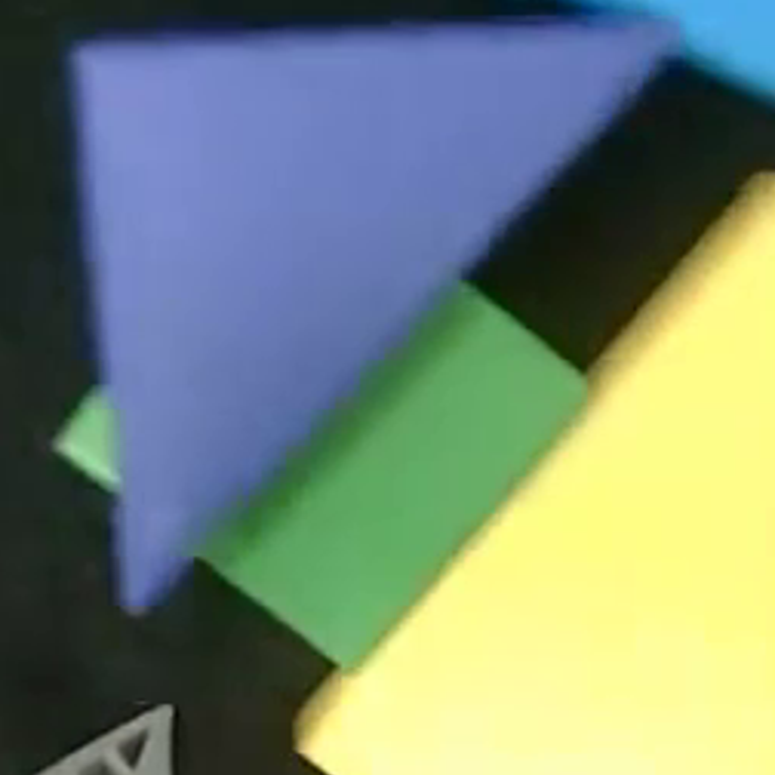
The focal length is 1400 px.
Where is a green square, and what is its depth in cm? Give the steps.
Pixel: (410, 465)
Opposite edges: (275, 611), (527, 333)
Span in pixels = sqrt((527 - 275)^2 + (611 - 333)^2) = 375 px
Real span ≈ 3.4 cm
Distance from the camera = focal length * real span / span in pixels = 1400 * 3.4 / 375 = 12.7 cm
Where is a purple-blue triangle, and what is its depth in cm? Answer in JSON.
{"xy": [296, 186], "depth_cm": 10.9}
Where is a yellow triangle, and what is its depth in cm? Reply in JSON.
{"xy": [582, 718], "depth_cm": 13.6}
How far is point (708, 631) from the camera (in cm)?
13.4
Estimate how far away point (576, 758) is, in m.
0.14
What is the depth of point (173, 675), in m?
0.14
